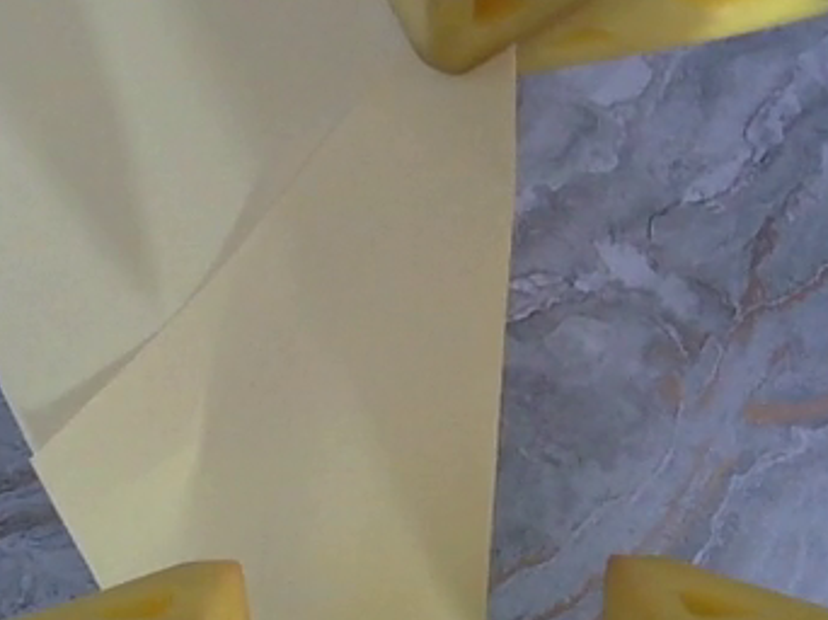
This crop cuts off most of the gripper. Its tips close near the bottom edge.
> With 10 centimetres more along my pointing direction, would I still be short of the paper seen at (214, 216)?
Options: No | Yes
No
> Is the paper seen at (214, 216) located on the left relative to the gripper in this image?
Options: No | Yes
Yes
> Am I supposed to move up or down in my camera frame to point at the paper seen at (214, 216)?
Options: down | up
up
